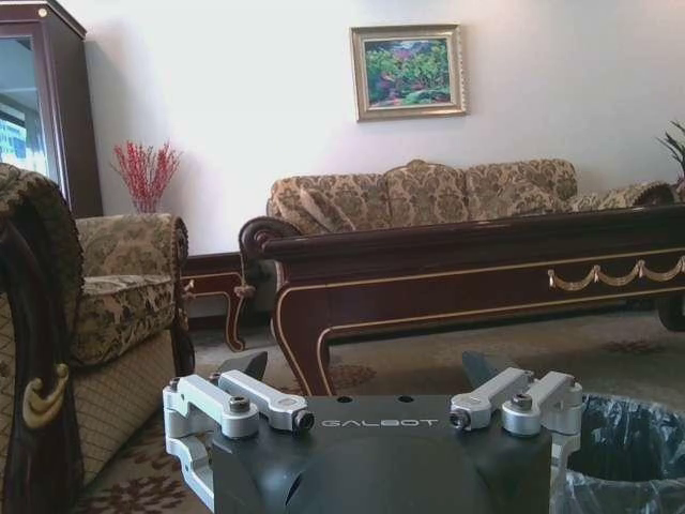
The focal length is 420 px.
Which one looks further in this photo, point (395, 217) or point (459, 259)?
point (395, 217)

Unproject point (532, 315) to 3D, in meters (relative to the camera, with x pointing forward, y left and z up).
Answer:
(2.111, -0.948, -0.264)

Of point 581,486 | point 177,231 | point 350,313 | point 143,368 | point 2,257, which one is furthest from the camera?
point 177,231

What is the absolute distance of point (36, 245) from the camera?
69.0 centimetres

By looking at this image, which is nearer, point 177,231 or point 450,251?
point 450,251

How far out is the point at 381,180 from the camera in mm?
2717

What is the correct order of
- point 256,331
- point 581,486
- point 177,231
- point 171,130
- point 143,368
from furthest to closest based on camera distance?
point 171,130 > point 256,331 > point 177,231 > point 143,368 > point 581,486

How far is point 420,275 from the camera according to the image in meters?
0.902

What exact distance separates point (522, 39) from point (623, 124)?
3.236 feet

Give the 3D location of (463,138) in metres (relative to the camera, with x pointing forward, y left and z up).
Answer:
(3.017, -0.861, 0.892)

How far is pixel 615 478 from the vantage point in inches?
20.47

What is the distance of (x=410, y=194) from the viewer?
2697 mm

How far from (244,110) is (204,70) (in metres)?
0.379

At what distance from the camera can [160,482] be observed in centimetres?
92.4

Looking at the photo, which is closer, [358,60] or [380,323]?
[380,323]

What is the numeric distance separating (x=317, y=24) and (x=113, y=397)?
2.782 meters

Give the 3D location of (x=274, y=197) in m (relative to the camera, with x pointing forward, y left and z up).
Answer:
(2.603, 0.428, 0.403)

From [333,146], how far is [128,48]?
151.2cm

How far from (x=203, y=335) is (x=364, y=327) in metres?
2.014

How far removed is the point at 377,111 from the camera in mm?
2956

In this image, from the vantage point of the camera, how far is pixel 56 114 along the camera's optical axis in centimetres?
239.0

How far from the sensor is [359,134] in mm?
2954

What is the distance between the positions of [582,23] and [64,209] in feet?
11.968
